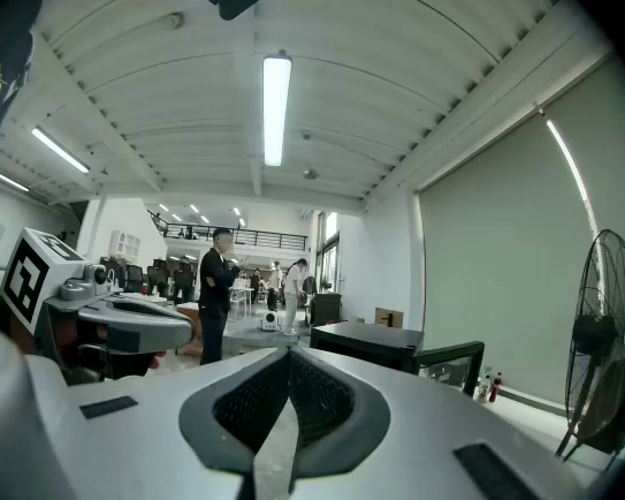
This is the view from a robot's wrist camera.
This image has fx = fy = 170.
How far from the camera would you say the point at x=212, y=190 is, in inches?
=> 104.3
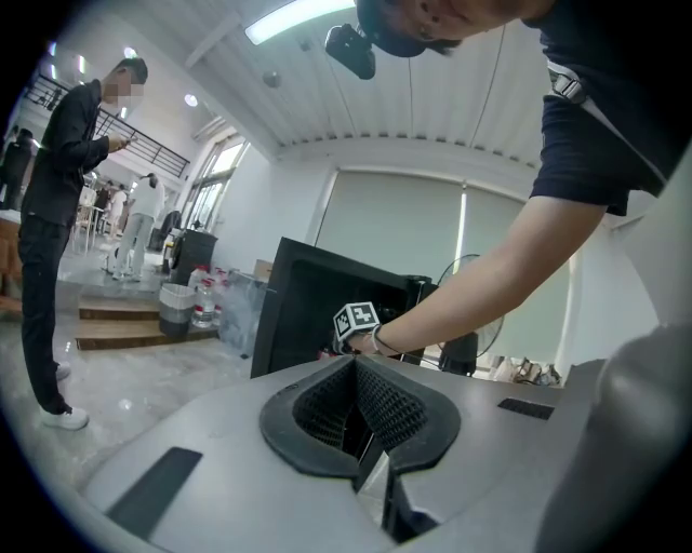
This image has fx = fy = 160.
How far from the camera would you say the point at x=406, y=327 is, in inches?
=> 10.8
